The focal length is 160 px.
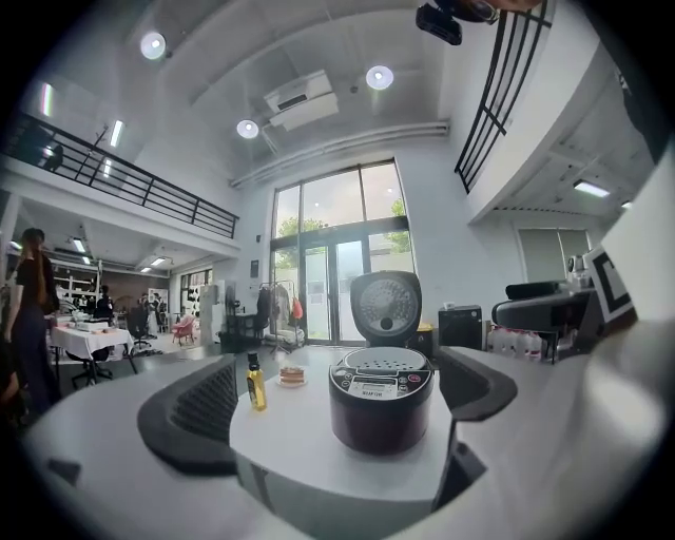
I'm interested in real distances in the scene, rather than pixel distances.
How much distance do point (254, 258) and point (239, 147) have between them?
11.721 ft

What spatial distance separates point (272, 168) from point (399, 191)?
348.6 centimetres

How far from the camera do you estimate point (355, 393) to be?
0.815 ft

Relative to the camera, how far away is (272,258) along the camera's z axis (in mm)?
4097

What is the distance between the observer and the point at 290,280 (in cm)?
364.7

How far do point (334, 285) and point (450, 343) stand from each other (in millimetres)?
2467

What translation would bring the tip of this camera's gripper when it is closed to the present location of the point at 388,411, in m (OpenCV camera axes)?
(0.074, 0.183, 0.104)

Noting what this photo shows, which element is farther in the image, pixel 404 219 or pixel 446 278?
pixel 404 219

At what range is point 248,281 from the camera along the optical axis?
3.90 metres

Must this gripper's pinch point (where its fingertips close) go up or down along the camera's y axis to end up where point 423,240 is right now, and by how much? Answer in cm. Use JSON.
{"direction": "up", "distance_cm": 68.8}

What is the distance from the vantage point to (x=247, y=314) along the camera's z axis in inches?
137.23

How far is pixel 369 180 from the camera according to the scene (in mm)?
3614

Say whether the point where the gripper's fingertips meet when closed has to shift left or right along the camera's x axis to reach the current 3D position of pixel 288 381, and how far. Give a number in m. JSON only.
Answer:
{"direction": "left", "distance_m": 0.236}

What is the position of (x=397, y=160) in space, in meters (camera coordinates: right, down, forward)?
(1.350, -2.702, 3.223)

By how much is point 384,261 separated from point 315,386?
9.833ft

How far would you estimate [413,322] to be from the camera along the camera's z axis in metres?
0.53

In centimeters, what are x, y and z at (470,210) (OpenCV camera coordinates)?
(243.4, -118.2, 236.9)

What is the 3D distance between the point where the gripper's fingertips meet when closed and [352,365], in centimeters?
43.5

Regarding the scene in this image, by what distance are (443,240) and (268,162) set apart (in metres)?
5.12

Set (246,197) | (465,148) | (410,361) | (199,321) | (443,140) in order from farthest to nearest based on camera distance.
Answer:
(246,197)
(199,321)
(443,140)
(465,148)
(410,361)

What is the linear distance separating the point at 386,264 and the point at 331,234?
4.731 feet

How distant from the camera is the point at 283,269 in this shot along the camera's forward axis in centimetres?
398.2

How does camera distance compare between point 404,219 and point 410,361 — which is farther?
point 404,219

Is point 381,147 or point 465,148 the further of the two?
point 381,147

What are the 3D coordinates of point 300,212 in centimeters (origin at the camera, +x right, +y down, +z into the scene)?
(-108.9, -164.0, 404.4)

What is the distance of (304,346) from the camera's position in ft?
11.22

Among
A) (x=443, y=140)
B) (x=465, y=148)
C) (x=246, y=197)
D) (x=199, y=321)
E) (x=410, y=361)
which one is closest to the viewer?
(x=410, y=361)
